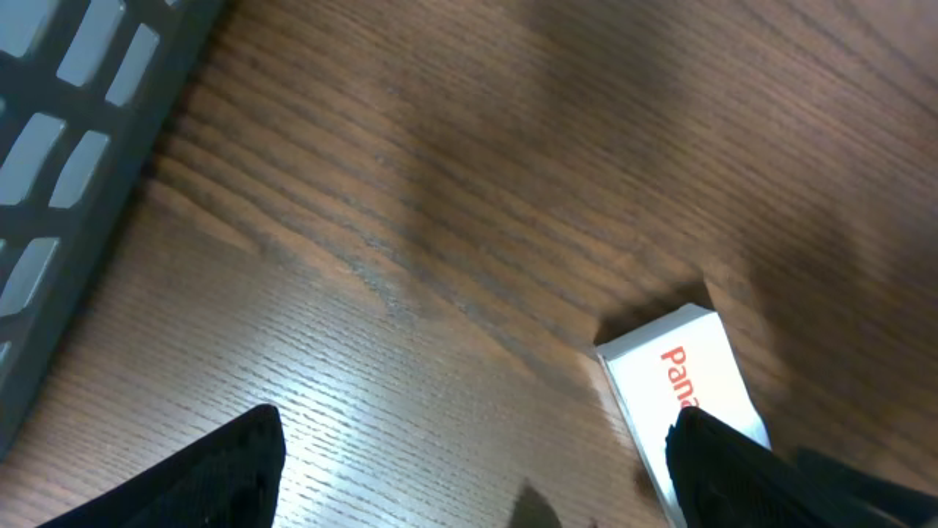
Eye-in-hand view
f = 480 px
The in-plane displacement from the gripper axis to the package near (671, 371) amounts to 83 millimetres right and 53 millimetres down.
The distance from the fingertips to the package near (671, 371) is 130 millimetres.
